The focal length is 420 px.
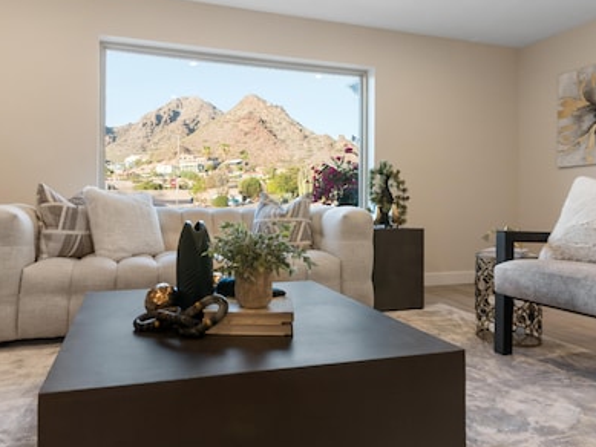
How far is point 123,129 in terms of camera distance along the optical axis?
10.9 feet

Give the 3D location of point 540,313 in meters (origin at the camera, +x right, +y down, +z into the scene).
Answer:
(1.28, 0.47, 2.47)

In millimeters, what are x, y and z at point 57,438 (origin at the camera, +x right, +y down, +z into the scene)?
(-466, 411, 795)

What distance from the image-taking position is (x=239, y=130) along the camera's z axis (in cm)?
374

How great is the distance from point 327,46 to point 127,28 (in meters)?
1.75

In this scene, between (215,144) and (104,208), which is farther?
(215,144)

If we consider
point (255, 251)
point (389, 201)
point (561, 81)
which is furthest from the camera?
point (561, 81)

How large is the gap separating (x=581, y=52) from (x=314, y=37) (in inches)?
95.9

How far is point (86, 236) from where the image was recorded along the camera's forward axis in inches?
97.4

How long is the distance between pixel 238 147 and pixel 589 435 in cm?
299

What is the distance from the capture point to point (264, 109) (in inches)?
150

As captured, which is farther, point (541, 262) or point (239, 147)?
point (239, 147)

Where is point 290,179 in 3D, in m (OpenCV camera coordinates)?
(-0.10, -0.43, 3.98)

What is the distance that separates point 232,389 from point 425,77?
13.1 ft

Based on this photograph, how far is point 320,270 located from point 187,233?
1.53 meters

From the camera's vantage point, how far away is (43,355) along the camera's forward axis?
2.02 m

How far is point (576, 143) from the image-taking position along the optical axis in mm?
4097

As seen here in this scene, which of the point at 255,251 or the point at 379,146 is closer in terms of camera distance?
the point at 255,251

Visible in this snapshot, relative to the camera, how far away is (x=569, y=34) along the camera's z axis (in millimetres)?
4116

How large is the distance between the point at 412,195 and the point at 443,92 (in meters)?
1.09

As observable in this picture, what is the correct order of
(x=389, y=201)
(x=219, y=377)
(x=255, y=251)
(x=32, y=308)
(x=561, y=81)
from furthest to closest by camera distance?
1. (x=561, y=81)
2. (x=389, y=201)
3. (x=32, y=308)
4. (x=255, y=251)
5. (x=219, y=377)

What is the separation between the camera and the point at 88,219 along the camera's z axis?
2505 mm

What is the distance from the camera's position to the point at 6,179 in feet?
9.28
